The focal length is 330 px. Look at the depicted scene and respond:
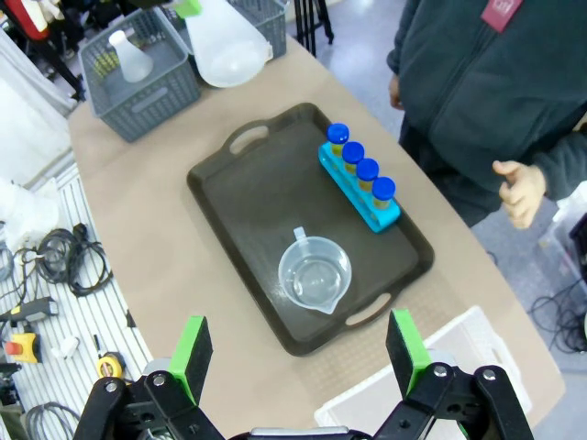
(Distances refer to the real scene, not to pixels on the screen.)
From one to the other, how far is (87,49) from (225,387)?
0.839 metres

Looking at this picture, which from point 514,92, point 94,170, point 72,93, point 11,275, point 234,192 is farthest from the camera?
point 72,93

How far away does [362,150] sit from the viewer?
1.567ft

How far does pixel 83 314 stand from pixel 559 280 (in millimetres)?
1921

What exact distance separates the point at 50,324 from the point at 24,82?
1.501 m

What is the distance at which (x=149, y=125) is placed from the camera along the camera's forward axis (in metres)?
0.654

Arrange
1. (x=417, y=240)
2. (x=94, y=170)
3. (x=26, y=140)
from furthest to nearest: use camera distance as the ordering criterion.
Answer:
(x=26, y=140) → (x=94, y=170) → (x=417, y=240)

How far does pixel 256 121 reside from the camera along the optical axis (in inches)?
24.04

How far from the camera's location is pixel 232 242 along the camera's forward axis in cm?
57.2

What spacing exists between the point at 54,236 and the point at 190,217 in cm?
46.0

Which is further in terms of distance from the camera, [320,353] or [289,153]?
[289,153]

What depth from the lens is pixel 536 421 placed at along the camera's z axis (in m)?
0.417

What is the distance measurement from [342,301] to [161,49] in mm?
761

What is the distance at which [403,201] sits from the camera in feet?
1.879

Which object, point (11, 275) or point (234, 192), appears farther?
point (11, 275)

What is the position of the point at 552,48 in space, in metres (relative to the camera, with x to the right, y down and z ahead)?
(0.350, -0.241, 0.304)

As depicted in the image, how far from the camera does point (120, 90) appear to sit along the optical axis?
716 mm

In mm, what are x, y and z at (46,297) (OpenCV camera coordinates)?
(-644, 185, 683)

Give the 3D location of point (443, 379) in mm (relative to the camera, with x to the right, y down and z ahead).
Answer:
(46, 47, 88)

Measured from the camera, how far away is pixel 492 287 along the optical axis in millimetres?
509

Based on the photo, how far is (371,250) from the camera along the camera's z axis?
0.547m

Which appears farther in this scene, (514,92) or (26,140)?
(26,140)

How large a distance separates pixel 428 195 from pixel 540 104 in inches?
10.35
